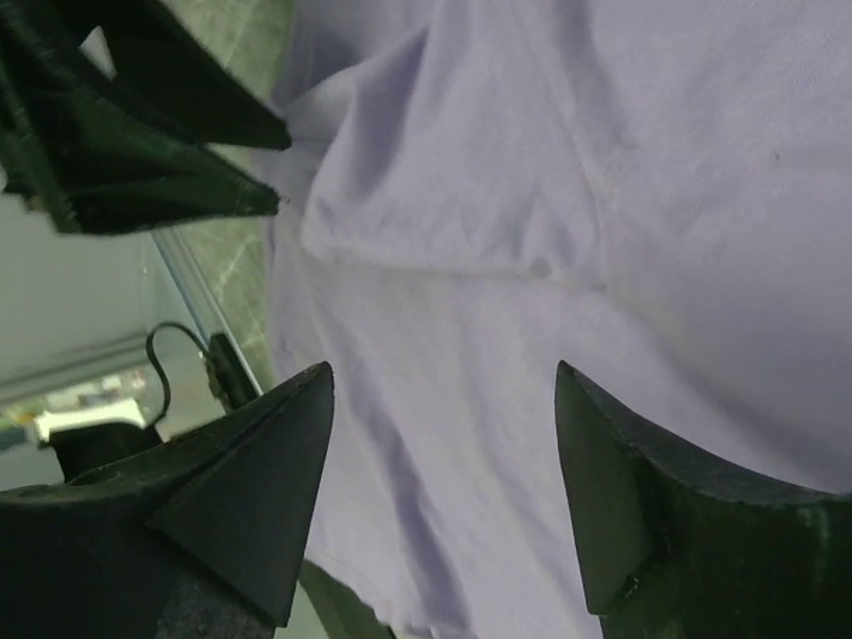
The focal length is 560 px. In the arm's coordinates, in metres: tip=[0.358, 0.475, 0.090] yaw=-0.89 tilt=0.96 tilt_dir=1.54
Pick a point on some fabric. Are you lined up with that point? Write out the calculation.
Fabric: at (627, 178)
Spot straight below the gripper: (586, 323)
Gap right in the picture ≈ 0.013 m
Gap up in the picture ≈ 0.049 m
Picture right, in the arm's axes = (cos(yaw), sin(yaw)) = (cos(-0.89), sin(-0.89)) = (0.629, -0.777)
Picture up, in the arm's axes = (-sin(yaw), cos(yaw)) = (0.777, 0.629)
Move = gap right × picture right + gap up × picture up = 0.013 × (0.629, -0.777) + 0.049 × (0.777, 0.629) = (0.046, 0.021) m
Goal = tip + move = (0.358, 0.475) + (0.046, 0.021) = (0.404, 0.496) m
Length of the move = √(0.046² + 0.021²) = 0.051 m
Lined up (within 0.02 m)? 0.051 ≥ 0.02, so no
